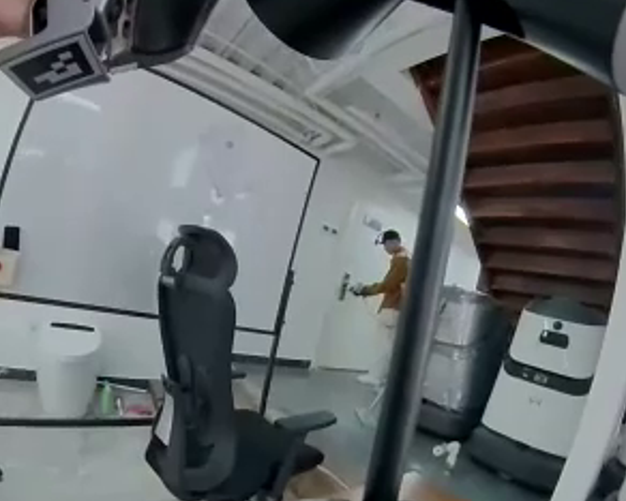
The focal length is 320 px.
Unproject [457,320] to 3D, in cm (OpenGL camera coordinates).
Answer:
(100.0, -45.3, -205.5)

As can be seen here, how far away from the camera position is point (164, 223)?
1.265m

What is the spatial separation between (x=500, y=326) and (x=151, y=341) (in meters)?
2.720

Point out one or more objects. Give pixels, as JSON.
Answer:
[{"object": "stem", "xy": [412, 268]}]

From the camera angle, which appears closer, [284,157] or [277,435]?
[277,435]

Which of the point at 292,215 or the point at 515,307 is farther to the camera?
the point at 515,307

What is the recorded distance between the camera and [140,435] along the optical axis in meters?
1.652

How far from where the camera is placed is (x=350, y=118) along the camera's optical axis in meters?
2.877

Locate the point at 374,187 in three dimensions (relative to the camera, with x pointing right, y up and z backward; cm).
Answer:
(72.5, 78.7, -399.7)

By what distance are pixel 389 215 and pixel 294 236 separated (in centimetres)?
273.8

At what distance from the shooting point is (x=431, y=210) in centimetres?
11.2

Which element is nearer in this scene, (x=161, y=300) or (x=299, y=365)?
(x=161, y=300)

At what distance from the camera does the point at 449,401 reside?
1881 mm

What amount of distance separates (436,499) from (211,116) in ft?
4.871

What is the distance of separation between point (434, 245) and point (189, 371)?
1.102 meters

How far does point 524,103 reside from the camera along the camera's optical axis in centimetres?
176.8

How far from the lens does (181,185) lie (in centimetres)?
129.9

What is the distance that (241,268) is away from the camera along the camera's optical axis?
4.832 feet
